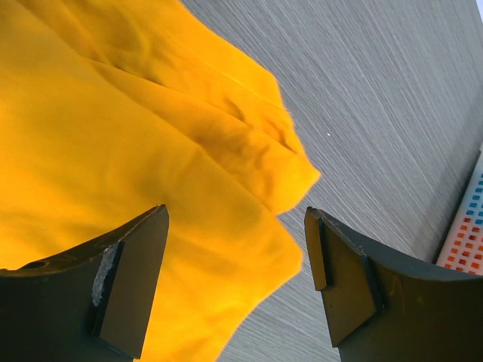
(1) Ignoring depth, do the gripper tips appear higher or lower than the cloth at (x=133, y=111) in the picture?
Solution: lower
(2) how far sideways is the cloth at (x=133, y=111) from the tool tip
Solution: 5.1 centimeters to the left
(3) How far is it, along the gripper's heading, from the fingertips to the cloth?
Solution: 3.7 centimeters
